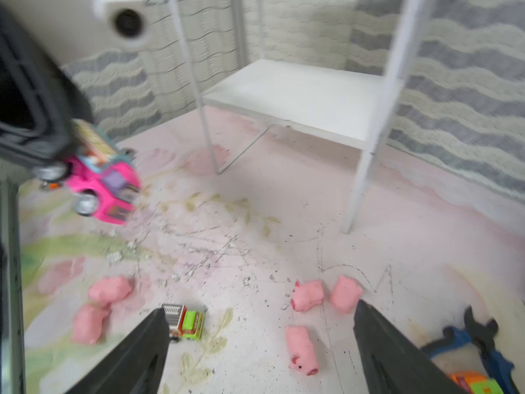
(1) which direction should the robot hand go, and how much, to face the pliers straight on
Solution: 244 millimetres right, 155 millimetres down
(2) which direction should the robot hand go, and how much, to face the pink car straight on
Solution: 83 millimetres left, 46 millimetres up
(3) How far is the pink car in front of your fingers, counting only the gripper's forward direction?
Solution: 40 millimetres
(4) Estimate how far from the lens the pliers is.
Solution: 247 millimetres
